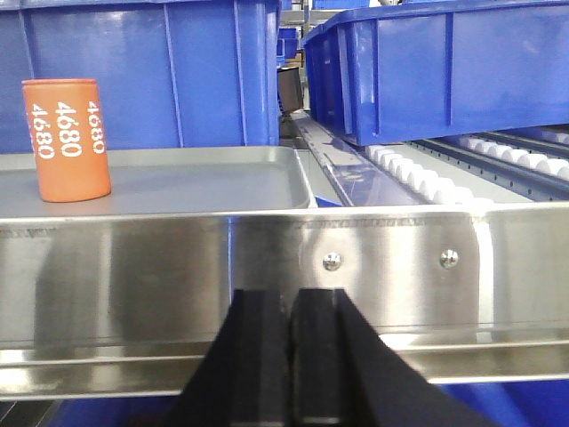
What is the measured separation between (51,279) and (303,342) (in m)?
0.168

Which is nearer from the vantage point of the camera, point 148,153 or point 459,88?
point 148,153

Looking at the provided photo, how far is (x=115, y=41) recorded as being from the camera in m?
0.431

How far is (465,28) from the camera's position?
1.923ft

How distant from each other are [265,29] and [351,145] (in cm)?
27.3

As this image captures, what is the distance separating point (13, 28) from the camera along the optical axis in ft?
1.383

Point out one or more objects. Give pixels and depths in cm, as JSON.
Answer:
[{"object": "shelf tray", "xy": [204, 177], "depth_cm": 38.6}, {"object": "roller track", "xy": [427, 173], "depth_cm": 41.2}, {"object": "blue bin", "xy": [444, 63], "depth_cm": 59.8}, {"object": "capacitor", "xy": [72, 138], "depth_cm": 29.9}]

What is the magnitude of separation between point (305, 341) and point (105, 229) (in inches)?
5.69

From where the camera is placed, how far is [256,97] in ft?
1.494

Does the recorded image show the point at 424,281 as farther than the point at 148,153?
No

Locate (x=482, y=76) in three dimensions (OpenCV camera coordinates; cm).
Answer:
(27.3, -16.9, 61.3)

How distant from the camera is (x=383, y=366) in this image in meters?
0.078

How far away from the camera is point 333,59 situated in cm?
66.0

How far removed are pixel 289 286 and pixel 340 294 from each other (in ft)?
0.357

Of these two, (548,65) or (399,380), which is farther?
(548,65)

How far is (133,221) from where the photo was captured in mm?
202

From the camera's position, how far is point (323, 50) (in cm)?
72.5

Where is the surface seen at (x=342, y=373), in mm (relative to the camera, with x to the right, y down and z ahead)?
(11, 33, 83)
